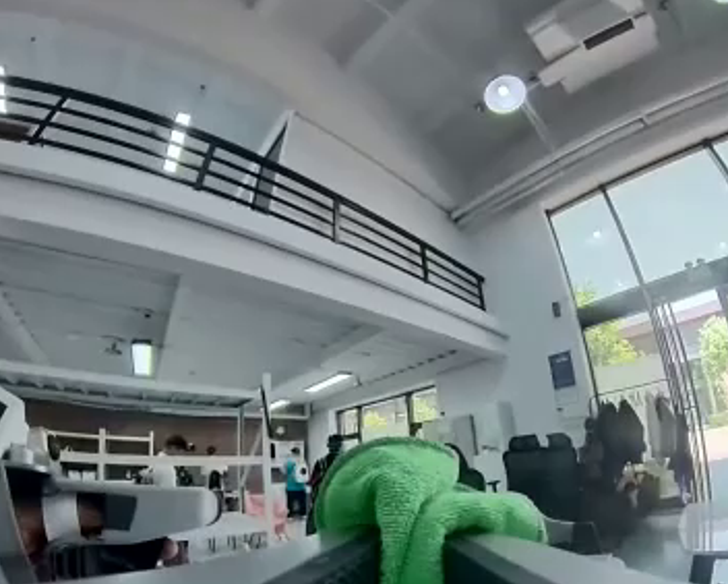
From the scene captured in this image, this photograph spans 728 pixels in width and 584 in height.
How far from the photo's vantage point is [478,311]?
363.8 cm

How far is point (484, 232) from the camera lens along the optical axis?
4.839 metres

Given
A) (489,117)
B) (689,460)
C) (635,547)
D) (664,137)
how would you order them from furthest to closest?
1. (489,117)
2. (664,137)
3. (689,460)
4. (635,547)

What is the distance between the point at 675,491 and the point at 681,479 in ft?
0.479

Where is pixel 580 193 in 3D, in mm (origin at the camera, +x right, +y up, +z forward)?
(2980, 1558, 3857)

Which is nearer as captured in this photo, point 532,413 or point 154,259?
point 154,259

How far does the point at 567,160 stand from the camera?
11.996 feet

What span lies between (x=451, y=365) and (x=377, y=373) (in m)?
1.415

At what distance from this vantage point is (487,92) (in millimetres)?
3287

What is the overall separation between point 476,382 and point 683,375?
2.623 meters

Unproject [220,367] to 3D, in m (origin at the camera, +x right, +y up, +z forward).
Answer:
(-2.009, -0.965, 4.128)

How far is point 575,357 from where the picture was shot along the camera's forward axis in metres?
3.102

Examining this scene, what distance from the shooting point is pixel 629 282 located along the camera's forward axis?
298.4cm

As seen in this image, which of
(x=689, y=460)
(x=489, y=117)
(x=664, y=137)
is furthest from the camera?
(x=489, y=117)

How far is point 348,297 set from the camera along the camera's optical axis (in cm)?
262.4

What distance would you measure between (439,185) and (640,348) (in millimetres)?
3595

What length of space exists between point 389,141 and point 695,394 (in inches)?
191.74

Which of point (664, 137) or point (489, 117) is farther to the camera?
point (489, 117)

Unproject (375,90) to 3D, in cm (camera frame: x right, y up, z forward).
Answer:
(7.7, 272.7, 405.8)

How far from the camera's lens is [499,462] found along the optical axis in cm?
311.6

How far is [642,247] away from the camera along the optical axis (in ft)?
9.756

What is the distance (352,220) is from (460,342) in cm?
177.4

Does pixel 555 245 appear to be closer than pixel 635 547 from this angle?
No
